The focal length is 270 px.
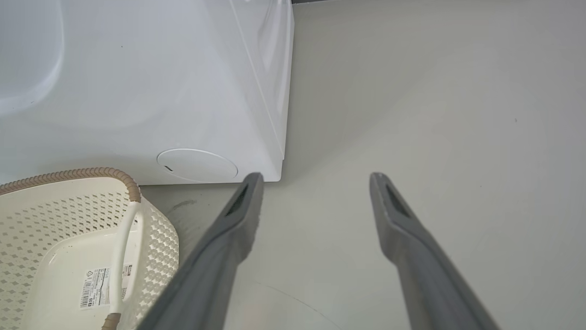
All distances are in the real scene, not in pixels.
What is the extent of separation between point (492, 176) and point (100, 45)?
55.3 centimetres

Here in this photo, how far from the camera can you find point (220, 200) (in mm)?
490

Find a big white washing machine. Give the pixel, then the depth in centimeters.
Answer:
(126, 81), 27.1 centimeters

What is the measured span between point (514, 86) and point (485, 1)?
31.3 centimetres

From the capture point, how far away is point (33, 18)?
0.24 metres

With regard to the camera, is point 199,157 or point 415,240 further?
point 199,157

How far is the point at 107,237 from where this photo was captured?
484 mm

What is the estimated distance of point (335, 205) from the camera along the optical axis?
0.45 m

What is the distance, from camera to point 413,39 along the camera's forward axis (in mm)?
629

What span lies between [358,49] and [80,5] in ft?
1.86

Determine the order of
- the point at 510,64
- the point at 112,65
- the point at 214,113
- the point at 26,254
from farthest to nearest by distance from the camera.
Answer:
the point at 510,64
the point at 26,254
the point at 214,113
the point at 112,65

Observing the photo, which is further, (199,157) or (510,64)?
(510,64)

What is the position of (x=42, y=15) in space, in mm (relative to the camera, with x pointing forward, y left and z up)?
(233, 215, 128)

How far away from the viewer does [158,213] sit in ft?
1.28

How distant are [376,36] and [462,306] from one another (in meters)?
0.72

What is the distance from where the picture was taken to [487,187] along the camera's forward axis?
0.42 metres

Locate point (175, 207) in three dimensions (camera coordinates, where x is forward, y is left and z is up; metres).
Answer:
(0.501, 0.212, -0.077)

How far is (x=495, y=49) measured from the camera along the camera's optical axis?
0.57 metres
